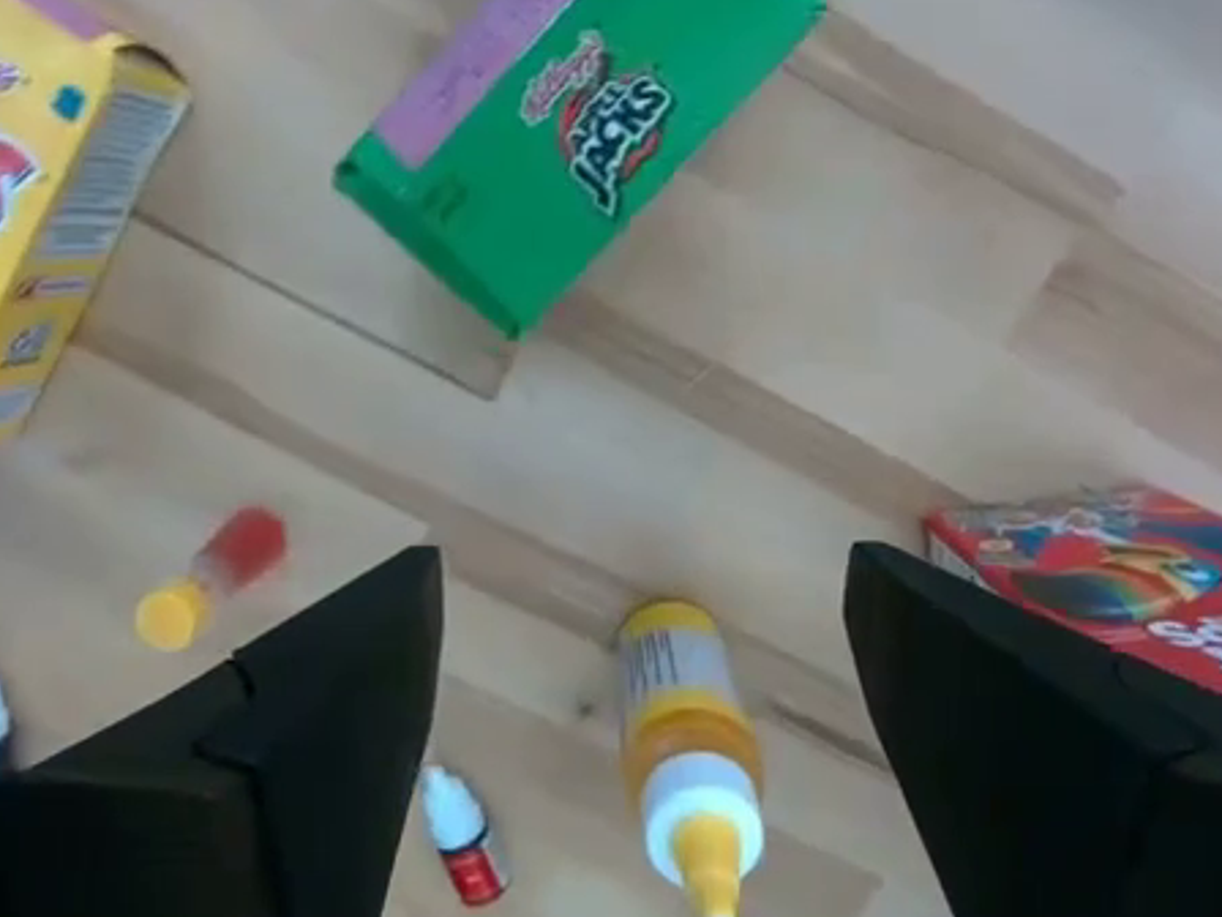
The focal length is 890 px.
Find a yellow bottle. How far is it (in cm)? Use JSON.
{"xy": [688, 757], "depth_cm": 20.8}
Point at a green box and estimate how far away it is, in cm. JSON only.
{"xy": [574, 121], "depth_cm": 13.7}
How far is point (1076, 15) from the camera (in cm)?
24.5
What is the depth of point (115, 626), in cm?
29.3
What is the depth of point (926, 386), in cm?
27.0
